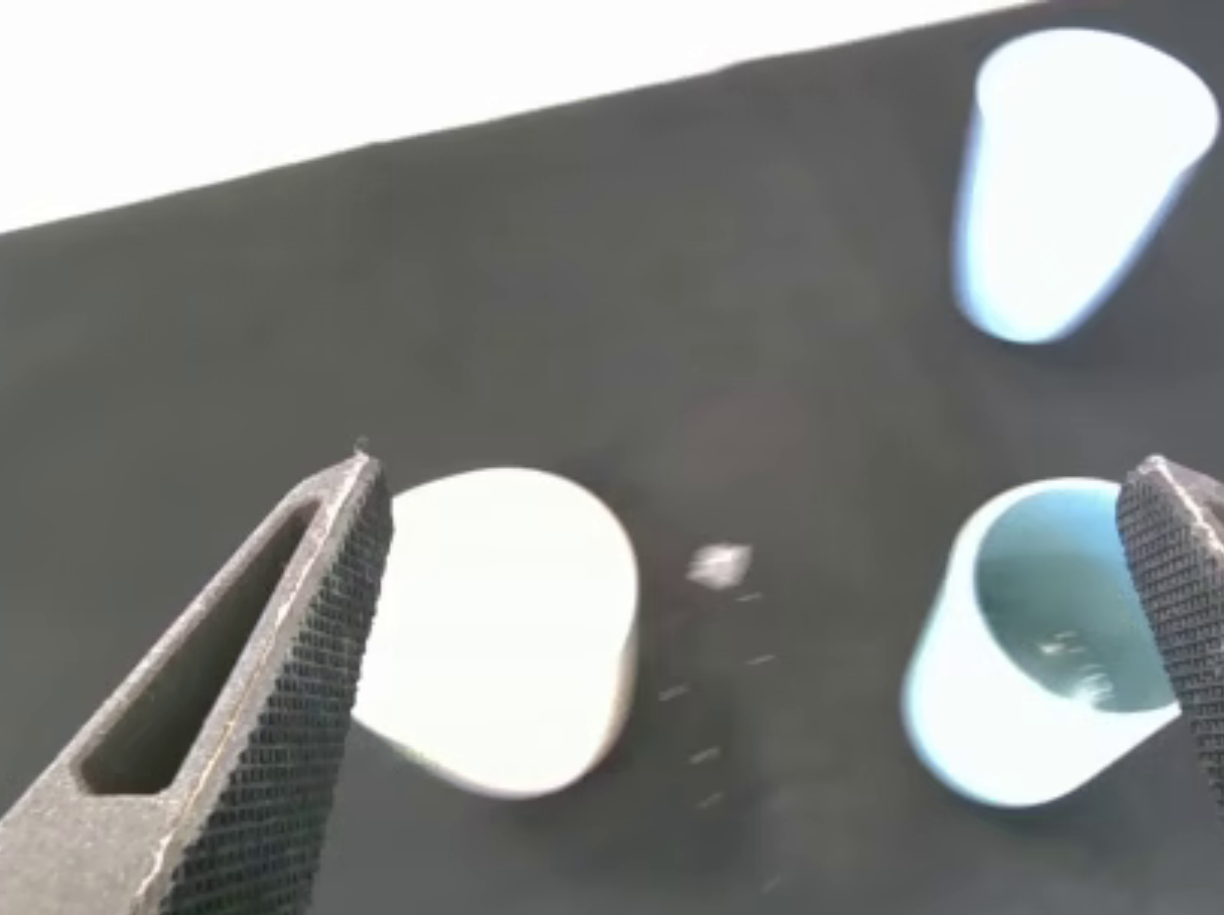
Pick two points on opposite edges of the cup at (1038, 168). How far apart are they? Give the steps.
Real size ≈ 7.9 cm
Opposite edges: (970, 125), (1149, 238)
Apparent size = √((1149 − 970)² + (238 − 125)²) = 212 px
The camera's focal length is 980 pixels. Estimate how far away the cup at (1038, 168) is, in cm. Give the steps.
Depth = focal length × real size ÷ apparent size = 980 × 7.9 ÷ 212 = 36.5 cm
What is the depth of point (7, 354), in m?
0.47
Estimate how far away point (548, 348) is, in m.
0.43
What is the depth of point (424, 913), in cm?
32.2
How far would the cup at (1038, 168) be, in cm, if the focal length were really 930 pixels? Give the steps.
Depth = focal length × real size ÷ apparent size = 930 × 7.9 ÷ 212 = 34.7 cm
